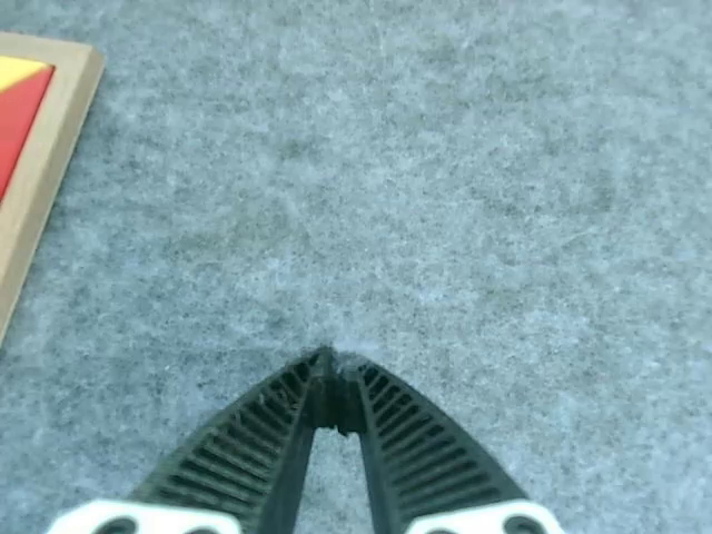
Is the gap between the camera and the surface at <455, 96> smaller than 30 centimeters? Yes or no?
Yes.
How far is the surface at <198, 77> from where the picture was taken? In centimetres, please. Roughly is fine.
17 centimeters.
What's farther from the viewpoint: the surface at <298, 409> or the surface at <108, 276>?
The surface at <108, 276> sits farther back.
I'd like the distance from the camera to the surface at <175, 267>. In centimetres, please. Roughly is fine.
That's 16 centimeters.
